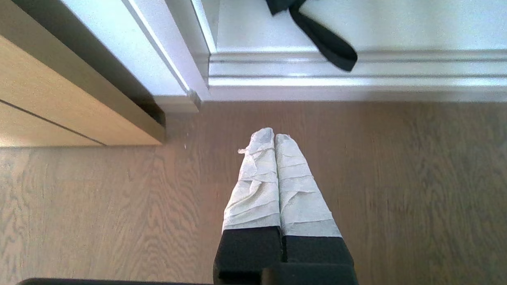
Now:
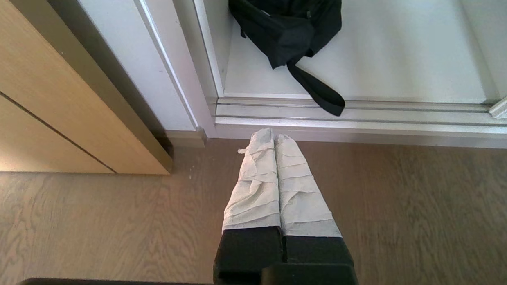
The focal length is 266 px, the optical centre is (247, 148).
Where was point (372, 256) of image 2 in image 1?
[381, 224]
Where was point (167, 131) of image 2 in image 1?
[155, 97]
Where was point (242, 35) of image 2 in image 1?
out of view
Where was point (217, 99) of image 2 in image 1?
[209, 56]
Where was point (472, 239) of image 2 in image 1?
[487, 203]
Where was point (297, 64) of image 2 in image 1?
[301, 9]
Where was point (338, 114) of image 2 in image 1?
[349, 69]
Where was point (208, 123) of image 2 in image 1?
[201, 86]
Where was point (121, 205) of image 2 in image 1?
[115, 179]
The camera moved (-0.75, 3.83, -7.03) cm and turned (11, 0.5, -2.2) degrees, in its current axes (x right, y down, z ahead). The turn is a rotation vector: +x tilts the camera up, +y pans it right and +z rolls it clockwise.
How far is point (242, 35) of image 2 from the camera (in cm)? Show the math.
Same point in image 1: out of view, so can't triangulate
Estimated depth ~ 83.6 cm
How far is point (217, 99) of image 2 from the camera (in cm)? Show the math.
Same point in image 1: (209, 56)
Lens distortion: small
Without the rotation = (209, 56) rotated by (-11, -0.5, 2.2) degrees = (211, 109)
Parallax in y = 109 - 99 = 10 px
Pixels from centre = 109 - 148 = -39 px
Depth = (focal length * move down - pixels from centre * move ahead) / parallax = (266 * 3.83 - (-39) * (-7.03)) / 10 = (1018.78 - 274.17) / 10 = 744.61 / 10 = 74.5 cm
